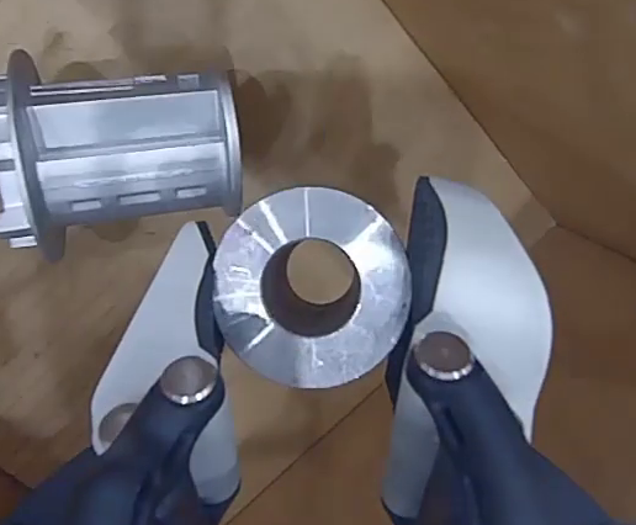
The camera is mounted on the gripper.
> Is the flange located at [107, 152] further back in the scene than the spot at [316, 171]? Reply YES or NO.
NO
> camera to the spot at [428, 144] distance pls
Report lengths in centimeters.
22.3cm
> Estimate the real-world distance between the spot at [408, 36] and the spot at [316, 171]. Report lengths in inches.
2.4in
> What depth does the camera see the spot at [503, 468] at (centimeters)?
7.5cm
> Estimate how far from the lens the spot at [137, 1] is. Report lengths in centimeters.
18.9cm
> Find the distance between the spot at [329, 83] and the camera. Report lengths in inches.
8.2in
